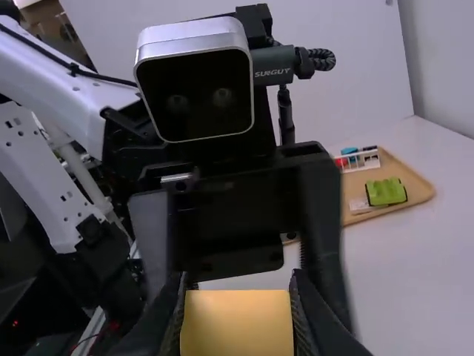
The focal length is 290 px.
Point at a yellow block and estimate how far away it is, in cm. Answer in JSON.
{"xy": [229, 322], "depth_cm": 8.0}
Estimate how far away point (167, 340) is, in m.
0.065
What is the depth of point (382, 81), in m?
0.759
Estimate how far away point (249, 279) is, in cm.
49.2
